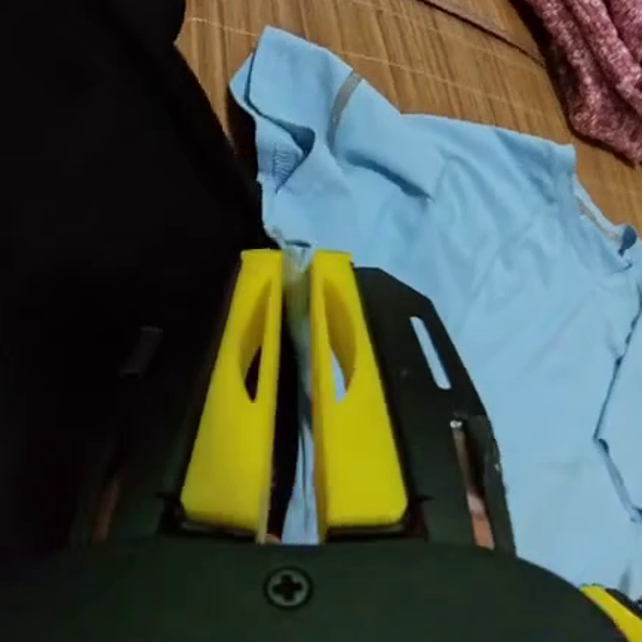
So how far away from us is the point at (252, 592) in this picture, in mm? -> approx. 50 mm
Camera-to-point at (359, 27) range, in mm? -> approx. 281 mm
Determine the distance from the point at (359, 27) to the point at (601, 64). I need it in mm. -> approx. 321 mm
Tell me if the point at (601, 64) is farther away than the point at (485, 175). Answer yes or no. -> yes
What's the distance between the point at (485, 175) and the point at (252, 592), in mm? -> approx. 343 mm
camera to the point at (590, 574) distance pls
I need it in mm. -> approx. 361 mm
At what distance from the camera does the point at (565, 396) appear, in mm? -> approx. 355 mm
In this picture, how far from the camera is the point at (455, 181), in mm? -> approx. 299 mm
